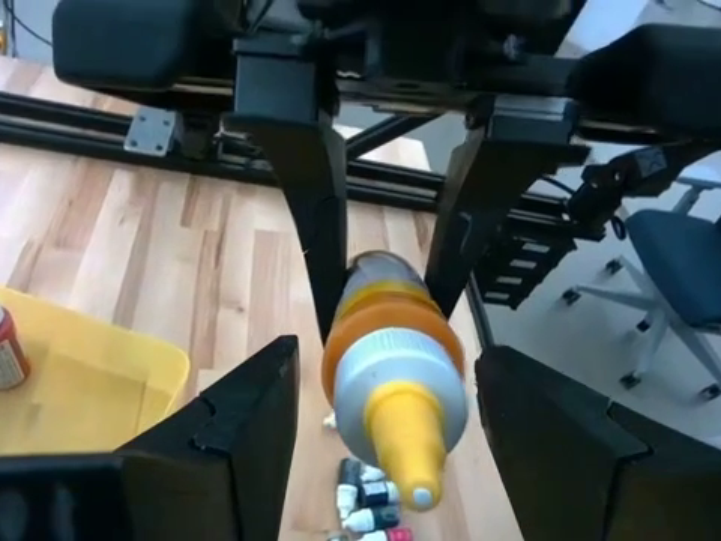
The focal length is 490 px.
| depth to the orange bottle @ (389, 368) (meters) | 0.094 |
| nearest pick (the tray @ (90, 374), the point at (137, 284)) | tray @ (90, 374) |
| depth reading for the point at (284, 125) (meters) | 0.129 |
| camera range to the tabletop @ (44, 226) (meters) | 0.510 |
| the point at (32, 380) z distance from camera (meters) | 0.407 |
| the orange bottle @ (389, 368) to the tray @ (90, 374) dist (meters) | 0.419 |
